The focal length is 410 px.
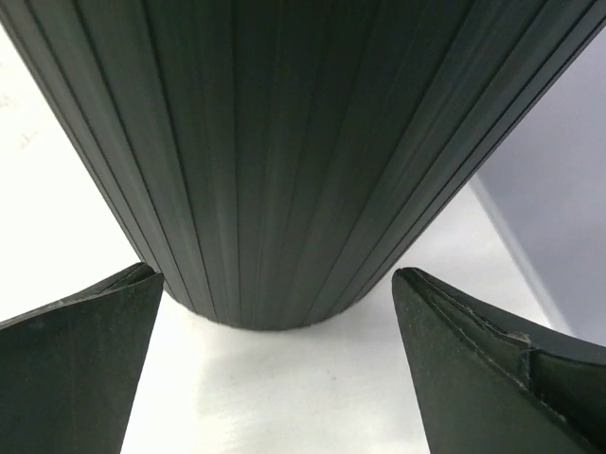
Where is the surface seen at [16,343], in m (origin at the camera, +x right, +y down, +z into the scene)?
(-0.053, 0.022, 0.073)

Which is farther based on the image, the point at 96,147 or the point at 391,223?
the point at 391,223

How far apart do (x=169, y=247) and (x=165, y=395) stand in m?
0.101

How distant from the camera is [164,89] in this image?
88 mm

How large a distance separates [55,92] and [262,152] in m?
0.058

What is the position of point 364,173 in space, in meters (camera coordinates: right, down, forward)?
(0.017, -0.015, 0.114)

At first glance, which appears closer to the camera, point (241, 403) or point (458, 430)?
point (458, 430)

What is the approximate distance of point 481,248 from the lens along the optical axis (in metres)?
0.302

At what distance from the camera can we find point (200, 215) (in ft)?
0.429

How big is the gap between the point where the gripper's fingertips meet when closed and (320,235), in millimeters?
23

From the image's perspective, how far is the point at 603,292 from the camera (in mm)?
282

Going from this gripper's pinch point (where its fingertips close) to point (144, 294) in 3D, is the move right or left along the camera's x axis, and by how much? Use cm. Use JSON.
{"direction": "left", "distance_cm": 4.2}

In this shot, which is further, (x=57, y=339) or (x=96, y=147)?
(x=96, y=147)

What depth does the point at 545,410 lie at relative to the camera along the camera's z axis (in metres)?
0.067

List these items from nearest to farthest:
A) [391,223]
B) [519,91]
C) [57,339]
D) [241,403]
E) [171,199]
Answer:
[57,339]
[519,91]
[171,199]
[391,223]
[241,403]

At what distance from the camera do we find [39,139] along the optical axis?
11.79 inches

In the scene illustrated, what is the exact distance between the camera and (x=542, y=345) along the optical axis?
79 mm

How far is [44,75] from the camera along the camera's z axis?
0.100m

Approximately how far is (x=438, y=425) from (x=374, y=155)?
2.89 inches

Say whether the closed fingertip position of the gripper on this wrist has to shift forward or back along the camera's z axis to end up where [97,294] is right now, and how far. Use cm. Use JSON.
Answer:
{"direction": "back", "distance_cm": 4.2}

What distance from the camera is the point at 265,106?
0.299ft

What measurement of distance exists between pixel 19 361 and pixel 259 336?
0.585 ft

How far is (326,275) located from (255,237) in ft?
0.156

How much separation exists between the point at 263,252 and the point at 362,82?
0.079 meters

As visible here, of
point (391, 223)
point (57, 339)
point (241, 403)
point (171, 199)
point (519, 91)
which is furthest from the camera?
point (241, 403)

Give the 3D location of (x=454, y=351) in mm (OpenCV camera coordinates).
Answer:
(36, 30, 101)

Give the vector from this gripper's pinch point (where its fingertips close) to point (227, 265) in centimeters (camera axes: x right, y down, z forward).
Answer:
(-1.9, -0.3, 1.0)
